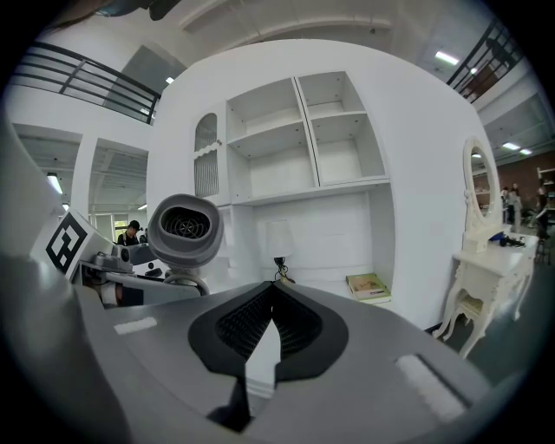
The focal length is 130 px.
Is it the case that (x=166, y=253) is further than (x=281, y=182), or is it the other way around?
(x=281, y=182)

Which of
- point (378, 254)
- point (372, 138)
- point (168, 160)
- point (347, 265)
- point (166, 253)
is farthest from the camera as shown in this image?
point (168, 160)

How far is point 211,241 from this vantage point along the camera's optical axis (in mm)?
107

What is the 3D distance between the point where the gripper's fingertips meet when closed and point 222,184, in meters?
0.592

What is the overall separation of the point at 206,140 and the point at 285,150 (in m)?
0.465

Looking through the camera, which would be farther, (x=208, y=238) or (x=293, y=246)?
(x=293, y=246)

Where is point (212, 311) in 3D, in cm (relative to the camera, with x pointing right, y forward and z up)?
(-3.4, 5.7, -4.9)

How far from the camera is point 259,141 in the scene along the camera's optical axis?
2.029ft

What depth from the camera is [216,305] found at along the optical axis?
64 mm

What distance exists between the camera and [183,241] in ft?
0.314

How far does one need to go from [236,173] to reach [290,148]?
35.6 cm

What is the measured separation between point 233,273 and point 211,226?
56.7 centimetres

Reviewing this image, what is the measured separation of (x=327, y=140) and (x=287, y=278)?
811mm

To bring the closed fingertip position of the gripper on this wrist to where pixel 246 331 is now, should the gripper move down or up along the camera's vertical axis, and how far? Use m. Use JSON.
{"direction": "down", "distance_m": 0.021}

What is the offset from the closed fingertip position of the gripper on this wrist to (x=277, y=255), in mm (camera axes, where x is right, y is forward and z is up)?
(12, 505, -114)

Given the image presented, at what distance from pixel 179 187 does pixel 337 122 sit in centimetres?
127.8

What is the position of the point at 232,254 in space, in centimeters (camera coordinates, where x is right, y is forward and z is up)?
(-21.2, 61.7, -16.8)

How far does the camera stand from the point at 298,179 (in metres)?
0.738

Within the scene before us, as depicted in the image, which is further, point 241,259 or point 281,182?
point 281,182

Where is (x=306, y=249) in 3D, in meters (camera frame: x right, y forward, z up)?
(0.180, 0.755, -0.172)

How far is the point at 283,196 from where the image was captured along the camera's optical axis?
0.545m

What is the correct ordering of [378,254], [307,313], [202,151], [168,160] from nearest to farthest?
[307,313] < [378,254] < [202,151] < [168,160]

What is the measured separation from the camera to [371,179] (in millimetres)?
425

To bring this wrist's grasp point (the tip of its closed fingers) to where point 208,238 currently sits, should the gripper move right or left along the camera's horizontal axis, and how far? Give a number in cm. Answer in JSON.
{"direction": "left", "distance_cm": 5.2}

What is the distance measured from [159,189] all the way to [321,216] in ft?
5.382

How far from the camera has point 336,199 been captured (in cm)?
69.5

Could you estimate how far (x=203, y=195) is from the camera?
0.639 meters
